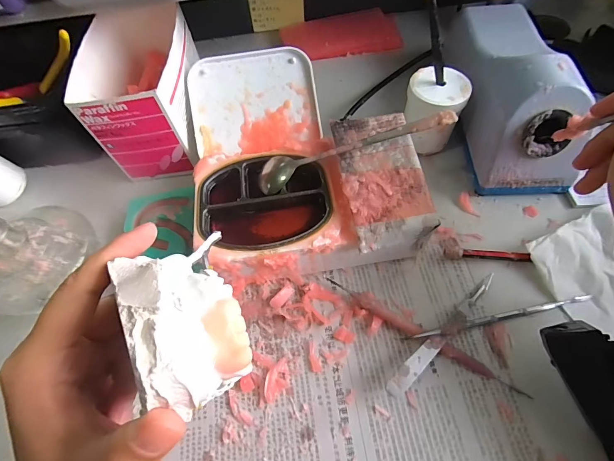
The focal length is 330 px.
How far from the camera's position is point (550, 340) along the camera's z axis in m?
0.231

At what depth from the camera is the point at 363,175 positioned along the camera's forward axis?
0.888 ft

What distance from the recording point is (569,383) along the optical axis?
0.736 ft

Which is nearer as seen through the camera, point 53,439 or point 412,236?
point 53,439

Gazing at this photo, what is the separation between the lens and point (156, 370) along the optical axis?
0.110m

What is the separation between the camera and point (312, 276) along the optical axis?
30.2 cm

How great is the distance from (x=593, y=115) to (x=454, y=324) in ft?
0.589

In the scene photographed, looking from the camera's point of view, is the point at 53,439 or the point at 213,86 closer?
the point at 53,439

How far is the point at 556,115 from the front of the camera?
0.910 feet

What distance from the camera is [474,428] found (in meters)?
0.240

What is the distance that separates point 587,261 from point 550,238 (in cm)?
3.6

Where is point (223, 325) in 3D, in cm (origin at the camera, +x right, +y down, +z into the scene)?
(-3.2, 3.6, 12.9)

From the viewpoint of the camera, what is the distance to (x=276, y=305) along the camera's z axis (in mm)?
288

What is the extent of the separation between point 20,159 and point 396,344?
44.5 cm

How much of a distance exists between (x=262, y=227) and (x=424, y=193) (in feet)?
0.444

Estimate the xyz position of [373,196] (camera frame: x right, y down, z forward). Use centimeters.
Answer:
(5.3, -2.7, 26.3)

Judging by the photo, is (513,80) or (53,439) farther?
(513,80)

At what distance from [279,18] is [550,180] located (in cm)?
42.1

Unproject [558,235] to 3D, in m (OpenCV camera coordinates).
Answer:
(0.218, 0.004, 0.289)

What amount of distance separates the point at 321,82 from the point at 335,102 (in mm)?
42

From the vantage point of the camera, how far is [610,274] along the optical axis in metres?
0.283

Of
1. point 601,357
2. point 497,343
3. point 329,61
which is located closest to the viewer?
point 601,357

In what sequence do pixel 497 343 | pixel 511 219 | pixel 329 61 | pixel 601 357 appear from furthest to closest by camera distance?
pixel 329 61 > pixel 511 219 > pixel 497 343 > pixel 601 357
